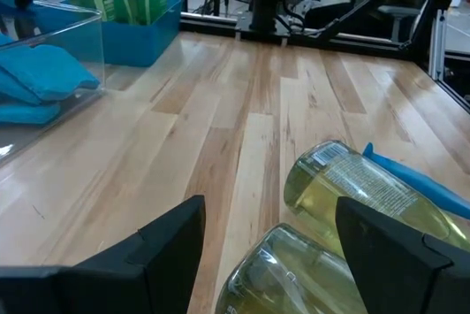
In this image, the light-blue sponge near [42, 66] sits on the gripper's left.
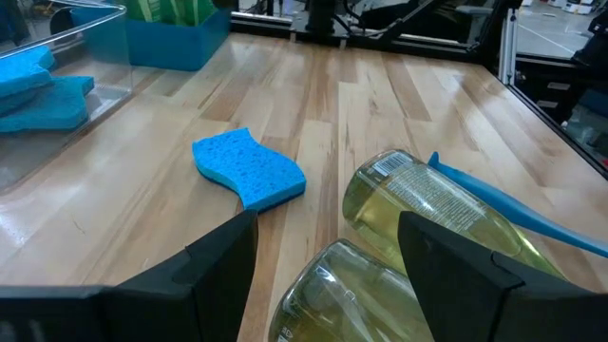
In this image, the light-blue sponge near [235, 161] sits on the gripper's left.
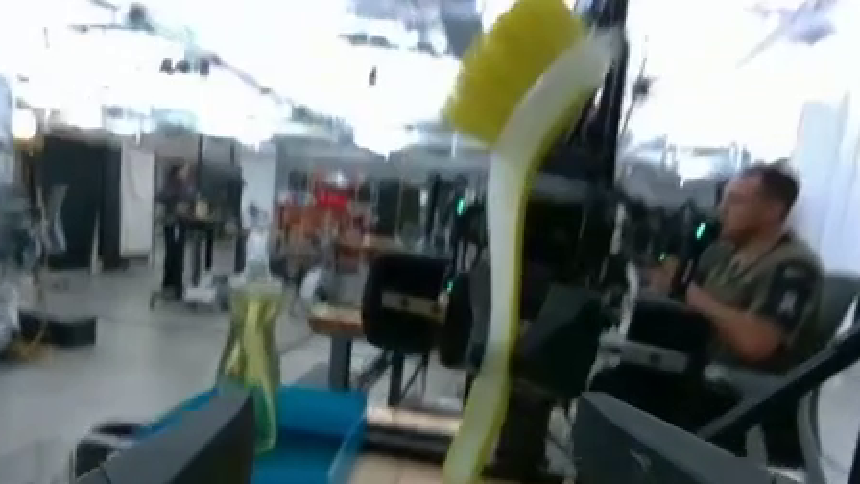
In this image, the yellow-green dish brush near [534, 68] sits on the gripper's right.
